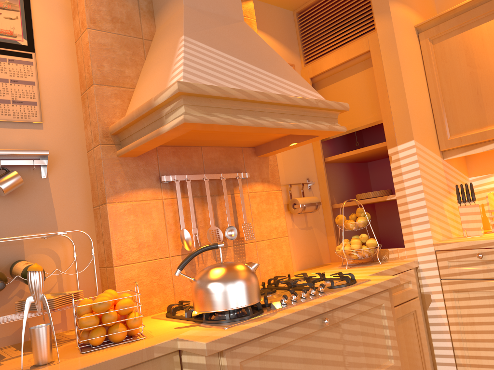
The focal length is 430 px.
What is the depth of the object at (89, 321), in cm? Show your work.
Edges: (78, 321), (99, 321)
Actual size ≈ 6.6 cm
Size in pixels = 99 − 78 = 21 px
Depth = focal length × actual size / size in pixels = 430 × 6.6 / 21 = 135.1 cm
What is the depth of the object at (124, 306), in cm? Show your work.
Edges: (115, 306), (134, 306)
Actual size ≈ 6.1 cm
Size in pixels = 134 − 115 = 19 px
Depth = focal length × actual size / size in pixels = 430 × 6.1 / 19 = 138.1 cm
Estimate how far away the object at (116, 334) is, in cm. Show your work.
Edges: (117, 322), (117, 343)
Actual size ≈ 6.6 cm
Size in pixels = 343 − 322 = 21 px
Depth = focal length × actual size / size in pixels = 430 × 6.6 / 21 = 135.1 cm
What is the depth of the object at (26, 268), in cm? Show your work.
Edges: (10, 268), (45, 277)
Actual size ≈ 12.8 cm
Size in pixels = √((45 − 10)² + (277 − 268)²) = 36 px
Depth = focal length × actual size / size in pixels = 430 × 12.8 / 36 = 152.9 cm
